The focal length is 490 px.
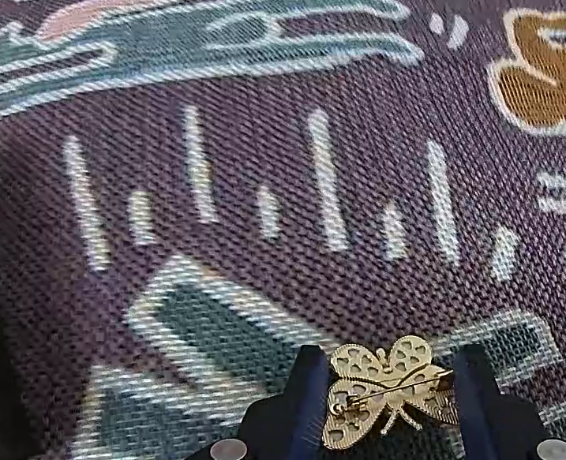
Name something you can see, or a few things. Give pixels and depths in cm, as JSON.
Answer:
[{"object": "gold butterfly brooch", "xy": [390, 393], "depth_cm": 12.6}, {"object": "patterned cloth", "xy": [305, 158], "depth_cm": 17.4}]

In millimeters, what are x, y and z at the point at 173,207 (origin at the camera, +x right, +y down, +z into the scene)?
(-37, -8, 160)

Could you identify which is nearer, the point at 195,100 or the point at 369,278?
the point at 369,278

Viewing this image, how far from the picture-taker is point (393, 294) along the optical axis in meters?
0.15

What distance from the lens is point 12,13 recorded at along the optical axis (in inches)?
8.74

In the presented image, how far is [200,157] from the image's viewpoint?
0.17m

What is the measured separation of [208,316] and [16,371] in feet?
0.21

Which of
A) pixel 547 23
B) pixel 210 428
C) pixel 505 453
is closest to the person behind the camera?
pixel 505 453

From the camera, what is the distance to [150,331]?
0.14 meters

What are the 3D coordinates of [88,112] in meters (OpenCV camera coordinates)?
(-0.080, -0.046, 0.182)

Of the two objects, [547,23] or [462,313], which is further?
[547,23]

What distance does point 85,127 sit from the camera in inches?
7.02

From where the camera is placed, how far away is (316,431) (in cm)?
9.8

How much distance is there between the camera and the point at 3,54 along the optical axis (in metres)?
0.20

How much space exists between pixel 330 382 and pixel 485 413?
2.08 inches

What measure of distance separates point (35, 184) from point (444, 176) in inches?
6.01

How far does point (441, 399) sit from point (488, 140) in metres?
0.11

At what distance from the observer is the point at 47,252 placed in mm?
149
